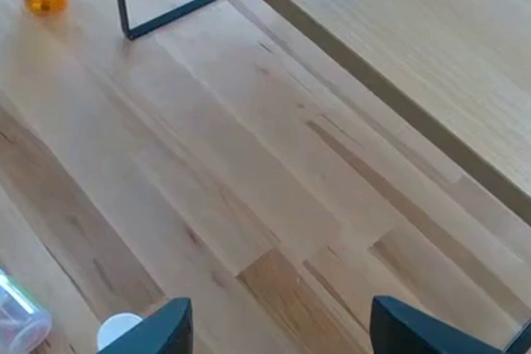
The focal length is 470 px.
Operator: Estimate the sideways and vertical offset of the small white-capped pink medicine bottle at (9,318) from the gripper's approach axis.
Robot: Left 14.7 centimetres, then down 8.3 centimetres.
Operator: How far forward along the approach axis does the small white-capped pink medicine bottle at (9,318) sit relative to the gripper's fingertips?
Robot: 13.7 centimetres.
